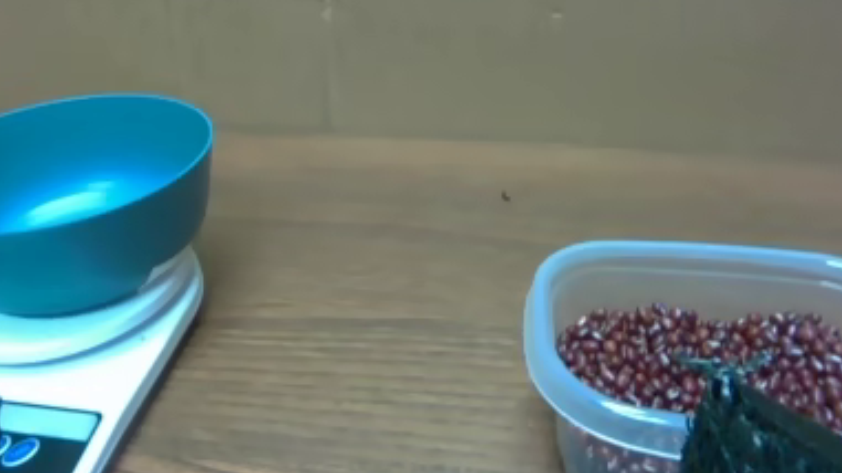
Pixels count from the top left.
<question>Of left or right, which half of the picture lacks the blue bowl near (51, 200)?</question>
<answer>right</answer>
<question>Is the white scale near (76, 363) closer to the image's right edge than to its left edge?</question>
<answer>no</answer>
